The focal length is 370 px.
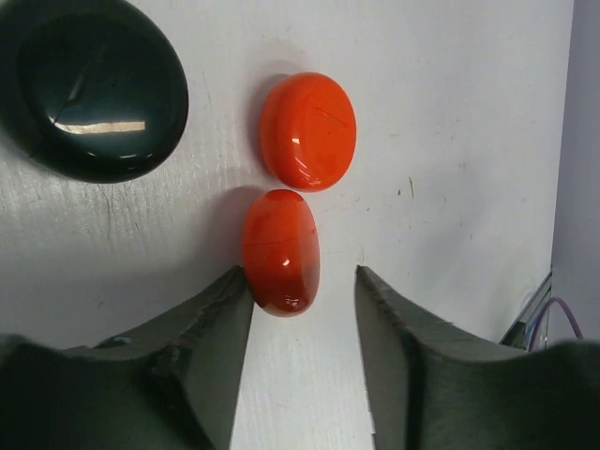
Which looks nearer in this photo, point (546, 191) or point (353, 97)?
point (353, 97)

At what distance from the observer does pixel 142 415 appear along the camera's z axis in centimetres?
5.9

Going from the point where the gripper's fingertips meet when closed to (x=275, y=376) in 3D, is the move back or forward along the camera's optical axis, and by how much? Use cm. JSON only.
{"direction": "forward", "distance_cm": 2.6}

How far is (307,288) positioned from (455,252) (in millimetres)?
225

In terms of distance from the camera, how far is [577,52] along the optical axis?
1.844 feet

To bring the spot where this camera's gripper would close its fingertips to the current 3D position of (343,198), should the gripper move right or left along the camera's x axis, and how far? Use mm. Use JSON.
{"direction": "right", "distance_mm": 23}

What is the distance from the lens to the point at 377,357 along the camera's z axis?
0.316 feet

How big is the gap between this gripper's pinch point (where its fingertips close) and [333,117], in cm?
6.6

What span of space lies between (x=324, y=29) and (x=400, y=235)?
0.444 feet

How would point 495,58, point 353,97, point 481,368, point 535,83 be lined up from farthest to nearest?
1. point 535,83
2. point 495,58
3. point 353,97
4. point 481,368

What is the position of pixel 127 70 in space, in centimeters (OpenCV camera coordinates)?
(-4.5, -4.1, 9.6)

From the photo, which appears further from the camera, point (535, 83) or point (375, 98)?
point (535, 83)

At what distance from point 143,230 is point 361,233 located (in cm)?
12.6

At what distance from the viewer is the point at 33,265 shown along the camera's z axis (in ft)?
0.331

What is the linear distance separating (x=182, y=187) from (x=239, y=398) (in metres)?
0.096

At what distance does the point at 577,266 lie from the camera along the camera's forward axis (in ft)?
2.095

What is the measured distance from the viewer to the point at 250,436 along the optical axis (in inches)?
6.65

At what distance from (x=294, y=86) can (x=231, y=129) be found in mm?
30

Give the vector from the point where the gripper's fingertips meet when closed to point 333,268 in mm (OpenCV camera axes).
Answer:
(18, 3, 49)

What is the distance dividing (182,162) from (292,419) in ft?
0.464

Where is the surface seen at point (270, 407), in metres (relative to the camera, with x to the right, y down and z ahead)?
(-0.014, 0.086, 0.176)

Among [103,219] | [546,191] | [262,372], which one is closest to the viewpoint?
[103,219]

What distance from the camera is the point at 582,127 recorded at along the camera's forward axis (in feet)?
1.908

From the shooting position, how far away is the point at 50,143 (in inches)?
3.43

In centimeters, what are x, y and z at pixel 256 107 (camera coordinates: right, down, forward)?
(-1.8, -4.9, 14.9)

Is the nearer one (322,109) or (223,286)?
(223,286)

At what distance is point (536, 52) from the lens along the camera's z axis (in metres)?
0.424
